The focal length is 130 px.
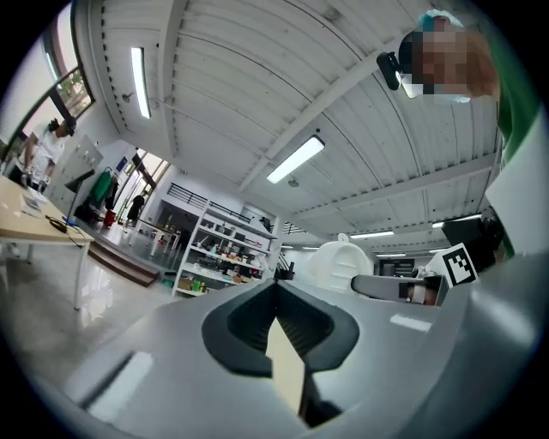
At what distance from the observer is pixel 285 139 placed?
63.87 inches

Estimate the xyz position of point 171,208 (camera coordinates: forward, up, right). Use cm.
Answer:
(666.5, 49.7, -623.6)

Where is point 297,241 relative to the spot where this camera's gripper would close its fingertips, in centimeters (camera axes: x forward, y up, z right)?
(634.2, -119.9, 120.9)

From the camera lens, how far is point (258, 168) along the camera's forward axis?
7.622 ft

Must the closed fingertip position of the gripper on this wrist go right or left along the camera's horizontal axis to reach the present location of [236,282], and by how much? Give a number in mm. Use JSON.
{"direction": "left", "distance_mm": 766}

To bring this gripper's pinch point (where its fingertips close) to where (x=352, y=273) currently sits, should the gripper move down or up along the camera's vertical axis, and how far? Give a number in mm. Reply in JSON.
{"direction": "down", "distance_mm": 39}

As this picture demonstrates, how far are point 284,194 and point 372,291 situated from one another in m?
3.223

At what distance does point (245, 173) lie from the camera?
9.500 feet

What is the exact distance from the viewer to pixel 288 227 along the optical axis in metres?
7.207

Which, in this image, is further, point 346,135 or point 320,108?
point 346,135

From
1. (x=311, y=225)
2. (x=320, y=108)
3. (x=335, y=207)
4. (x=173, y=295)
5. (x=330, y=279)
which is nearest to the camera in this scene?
(x=330, y=279)

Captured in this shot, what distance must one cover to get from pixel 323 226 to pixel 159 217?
355.35 inches

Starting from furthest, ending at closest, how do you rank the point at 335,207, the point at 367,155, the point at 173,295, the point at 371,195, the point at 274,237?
1. the point at 274,237
2. the point at 335,207
3. the point at 371,195
4. the point at 173,295
5. the point at 367,155

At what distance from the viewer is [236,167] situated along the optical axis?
277.4cm

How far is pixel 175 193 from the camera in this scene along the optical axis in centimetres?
649.8

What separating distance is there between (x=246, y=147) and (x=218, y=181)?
4.855 ft

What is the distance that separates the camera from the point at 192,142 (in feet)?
7.432

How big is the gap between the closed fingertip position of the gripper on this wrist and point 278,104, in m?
1.891

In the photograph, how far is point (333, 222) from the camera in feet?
12.903

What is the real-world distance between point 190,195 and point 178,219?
1.673 m

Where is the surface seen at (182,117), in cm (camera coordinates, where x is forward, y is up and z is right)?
(165.6, 177.9, -161.6)

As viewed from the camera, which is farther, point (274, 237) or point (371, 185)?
point (274, 237)

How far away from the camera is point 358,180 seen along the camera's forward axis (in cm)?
208.8

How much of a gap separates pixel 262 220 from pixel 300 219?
4.429m

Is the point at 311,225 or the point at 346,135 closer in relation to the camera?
the point at 346,135

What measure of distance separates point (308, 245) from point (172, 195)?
26.614ft

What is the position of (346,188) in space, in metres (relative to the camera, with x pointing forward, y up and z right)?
(2.385, 0.585, 1.476)
